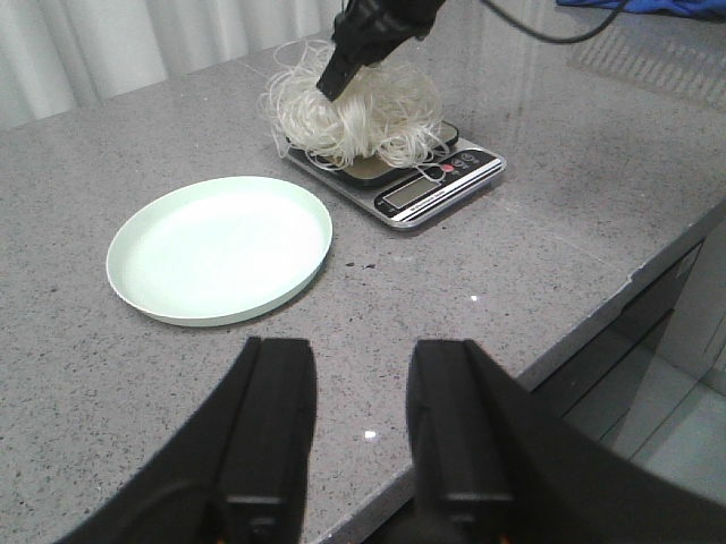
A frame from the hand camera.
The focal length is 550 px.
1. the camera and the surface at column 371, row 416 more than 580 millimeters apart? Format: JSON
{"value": false}
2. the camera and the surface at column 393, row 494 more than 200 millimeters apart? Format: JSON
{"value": true}
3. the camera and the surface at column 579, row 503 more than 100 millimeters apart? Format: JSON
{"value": false}
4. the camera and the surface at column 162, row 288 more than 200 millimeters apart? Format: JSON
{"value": true}
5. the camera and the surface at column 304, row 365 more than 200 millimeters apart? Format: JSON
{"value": false}
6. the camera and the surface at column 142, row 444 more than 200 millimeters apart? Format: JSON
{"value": true}
